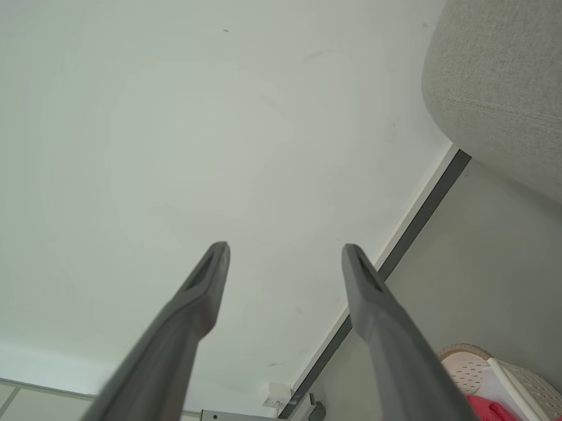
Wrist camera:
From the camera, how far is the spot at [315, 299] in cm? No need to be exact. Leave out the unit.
84
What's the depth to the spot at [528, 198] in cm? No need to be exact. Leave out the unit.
51
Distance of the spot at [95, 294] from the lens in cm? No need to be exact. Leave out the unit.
79
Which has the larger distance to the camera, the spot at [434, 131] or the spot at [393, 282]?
spot at [393, 282]
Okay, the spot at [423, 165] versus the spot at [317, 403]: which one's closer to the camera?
spot at [423, 165]
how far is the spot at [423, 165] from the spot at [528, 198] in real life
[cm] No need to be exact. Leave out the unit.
22
